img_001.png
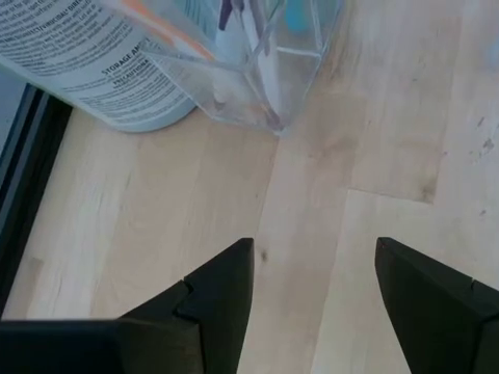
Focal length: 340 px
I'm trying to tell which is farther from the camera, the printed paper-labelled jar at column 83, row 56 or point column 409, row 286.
The printed paper-labelled jar at column 83, row 56.
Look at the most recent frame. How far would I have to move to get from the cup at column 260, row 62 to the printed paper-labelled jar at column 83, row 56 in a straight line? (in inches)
3.1 inches.
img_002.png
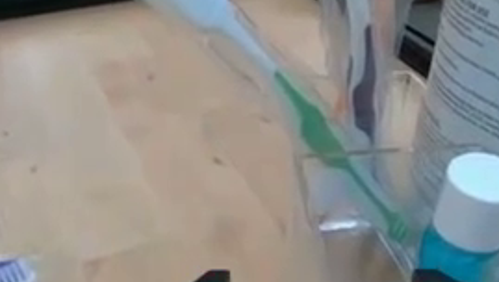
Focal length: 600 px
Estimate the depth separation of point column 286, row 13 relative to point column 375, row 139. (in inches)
11.9 inches.
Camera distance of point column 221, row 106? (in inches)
15.4 inches.
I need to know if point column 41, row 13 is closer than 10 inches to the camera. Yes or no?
No.
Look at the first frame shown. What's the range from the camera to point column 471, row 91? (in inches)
7.1 inches.
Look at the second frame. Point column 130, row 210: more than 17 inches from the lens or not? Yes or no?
No.
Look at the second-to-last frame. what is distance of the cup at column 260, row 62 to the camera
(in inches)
6.1 inches.
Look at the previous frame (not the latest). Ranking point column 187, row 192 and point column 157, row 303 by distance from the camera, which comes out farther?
Point column 187, row 192.
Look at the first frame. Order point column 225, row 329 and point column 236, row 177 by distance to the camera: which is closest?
Point column 225, row 329.
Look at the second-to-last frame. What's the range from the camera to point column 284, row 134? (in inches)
8.2 inches.
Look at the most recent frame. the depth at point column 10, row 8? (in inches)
19.9 inches.
